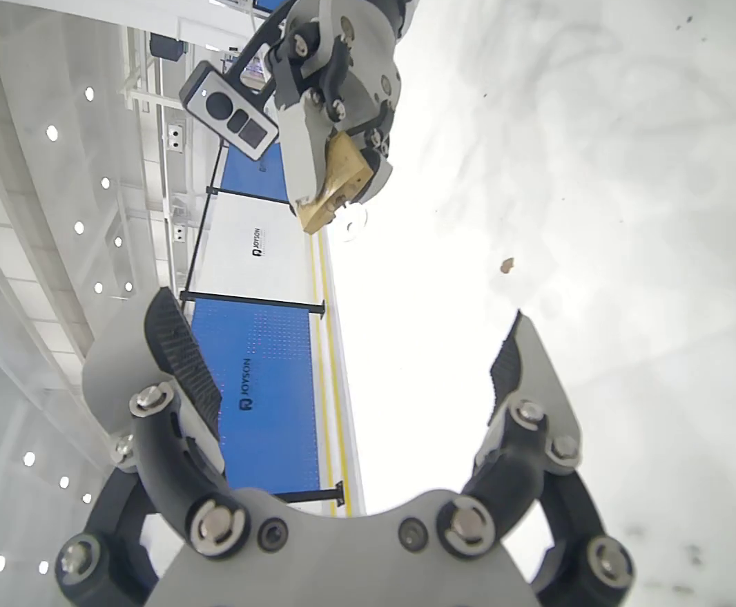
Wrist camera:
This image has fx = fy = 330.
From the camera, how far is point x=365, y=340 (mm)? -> 504 millimeters, roughly.
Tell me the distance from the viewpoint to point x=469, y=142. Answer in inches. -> Approximately 12.7 inches.
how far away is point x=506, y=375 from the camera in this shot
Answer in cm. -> I'd say 10.4 centimeters.
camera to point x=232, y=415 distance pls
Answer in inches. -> It's 82.9 inches away.
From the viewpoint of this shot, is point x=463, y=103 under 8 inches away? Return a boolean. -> false
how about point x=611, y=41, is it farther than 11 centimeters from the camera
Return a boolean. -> true
